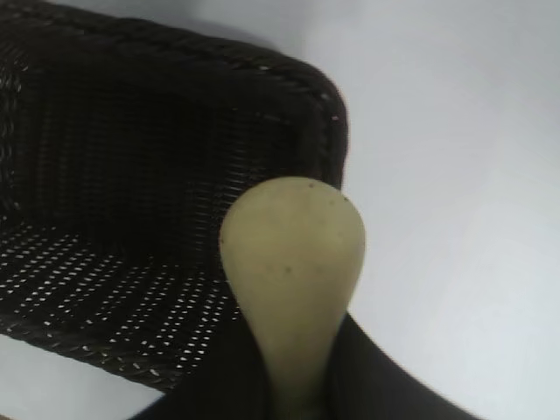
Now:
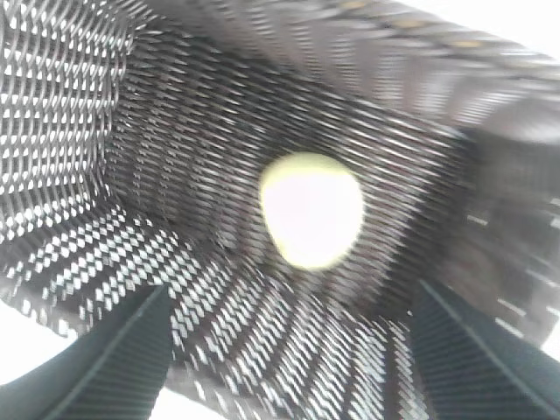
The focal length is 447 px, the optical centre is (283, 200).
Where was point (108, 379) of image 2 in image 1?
on the gripper
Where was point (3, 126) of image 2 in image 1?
out of view
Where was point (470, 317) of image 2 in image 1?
on the gripper
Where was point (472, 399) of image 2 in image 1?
on the gripper
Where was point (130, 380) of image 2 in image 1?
on the gripper
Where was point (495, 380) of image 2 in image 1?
on the gripper
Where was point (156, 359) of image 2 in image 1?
on the gripper
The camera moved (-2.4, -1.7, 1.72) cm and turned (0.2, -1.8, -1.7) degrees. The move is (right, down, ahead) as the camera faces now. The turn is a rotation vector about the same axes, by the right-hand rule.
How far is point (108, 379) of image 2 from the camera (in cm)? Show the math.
Match in image 1: it moves with the camera, so can't triangulate
Depth ≈ 8.4 cm
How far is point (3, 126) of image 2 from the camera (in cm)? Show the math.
Match in image 1: out of view, so can't triangulate
Depth ≈ 23.2 cm
